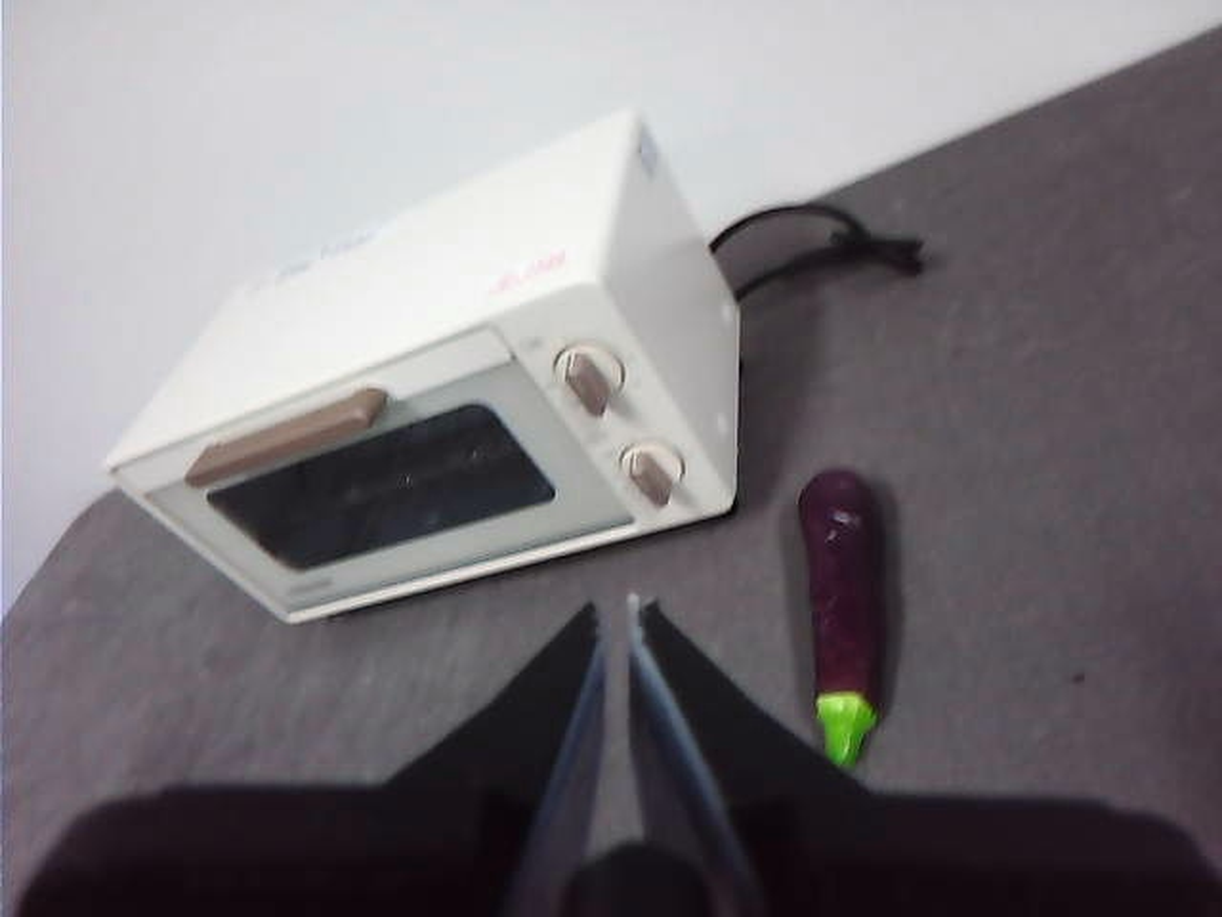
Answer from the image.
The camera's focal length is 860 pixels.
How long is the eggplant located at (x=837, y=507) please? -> Best guess, 150mm.
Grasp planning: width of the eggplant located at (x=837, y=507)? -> I'd estimate 34mm.
